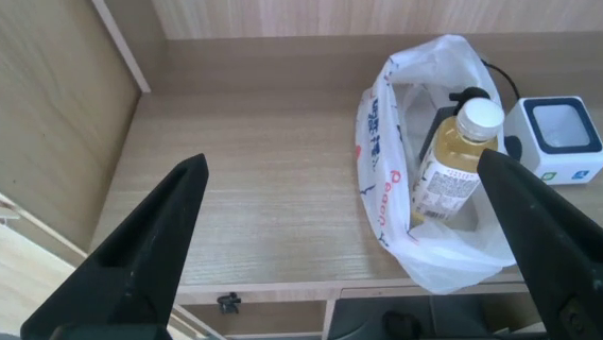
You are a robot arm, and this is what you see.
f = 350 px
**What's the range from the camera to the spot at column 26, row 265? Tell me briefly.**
464 mm, roughly.

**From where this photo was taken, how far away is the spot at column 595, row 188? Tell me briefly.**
Maybe 486 mm.

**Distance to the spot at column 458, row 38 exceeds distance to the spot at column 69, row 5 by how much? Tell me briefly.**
Estimated 82 mm.

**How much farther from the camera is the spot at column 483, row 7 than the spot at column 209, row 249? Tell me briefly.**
Looks like 204 mm.

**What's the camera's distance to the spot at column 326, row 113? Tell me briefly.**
The camera is 570 mm from the spot at column 326, row 113.

